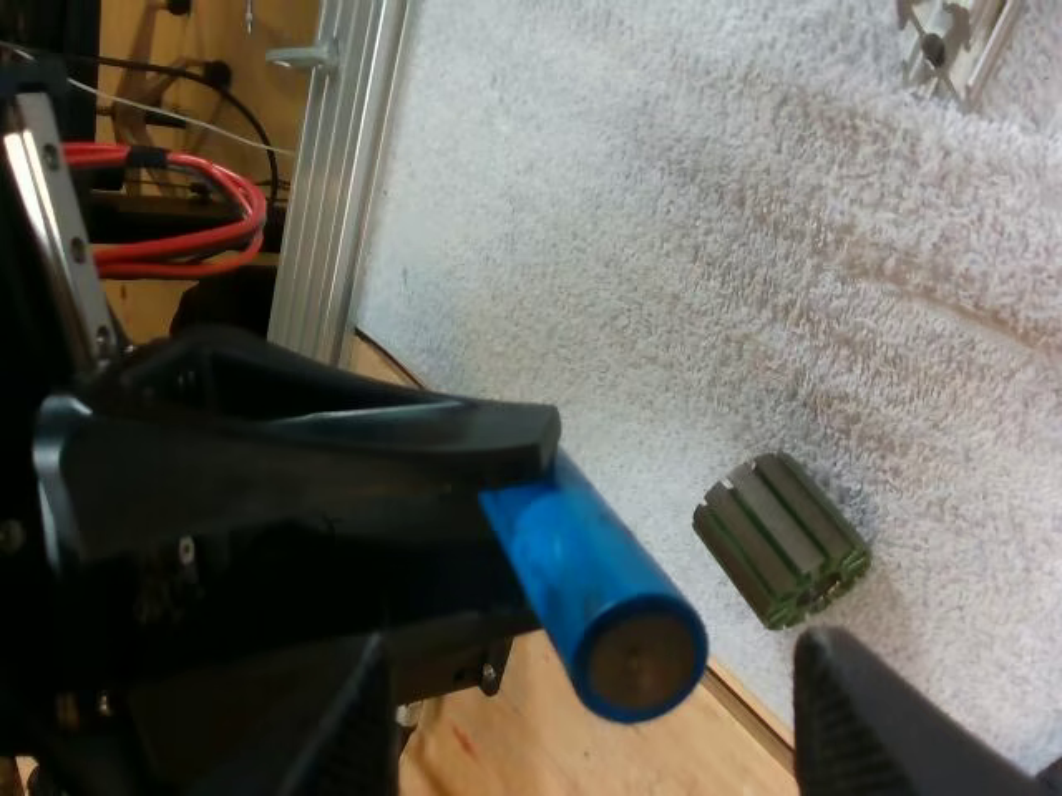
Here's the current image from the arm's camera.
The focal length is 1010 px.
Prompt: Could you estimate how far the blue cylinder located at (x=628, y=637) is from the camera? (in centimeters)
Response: 12cm

